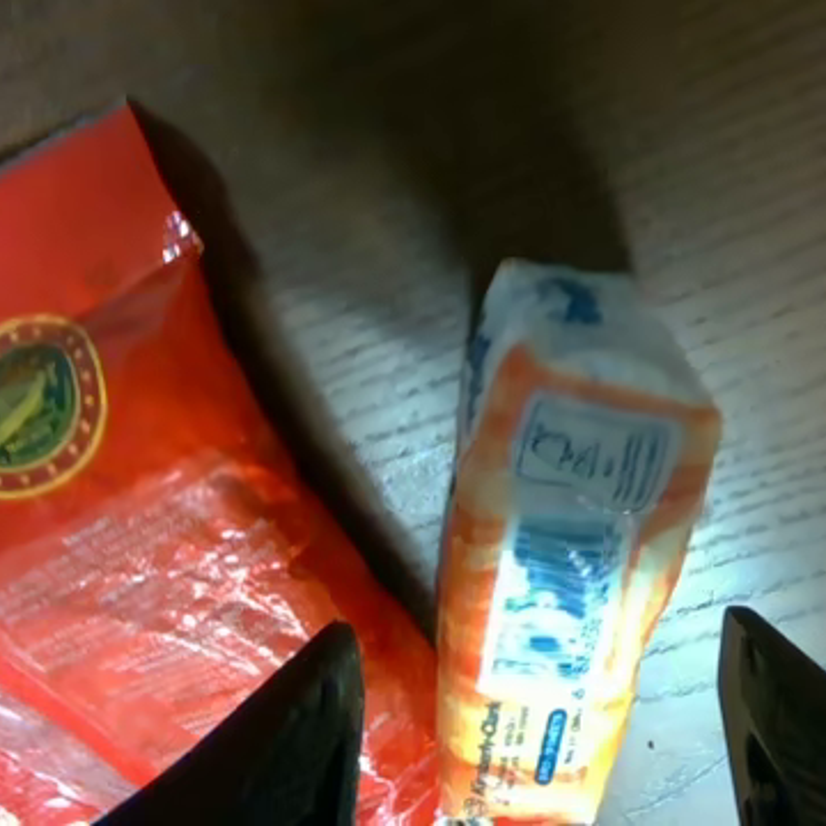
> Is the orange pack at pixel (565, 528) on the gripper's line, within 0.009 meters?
No.
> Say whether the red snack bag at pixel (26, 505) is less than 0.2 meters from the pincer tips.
Yes.
